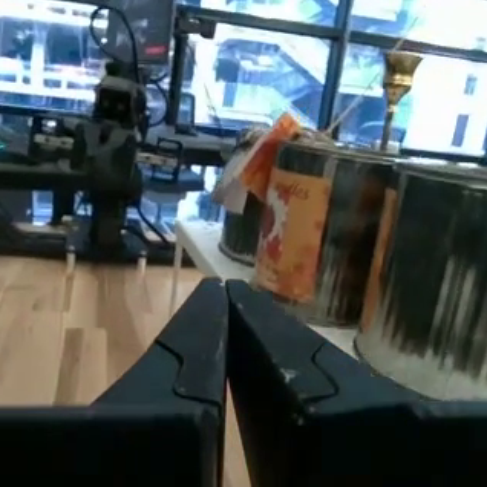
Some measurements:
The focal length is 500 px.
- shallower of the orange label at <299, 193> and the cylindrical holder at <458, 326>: cylindrical holder
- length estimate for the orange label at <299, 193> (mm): 67
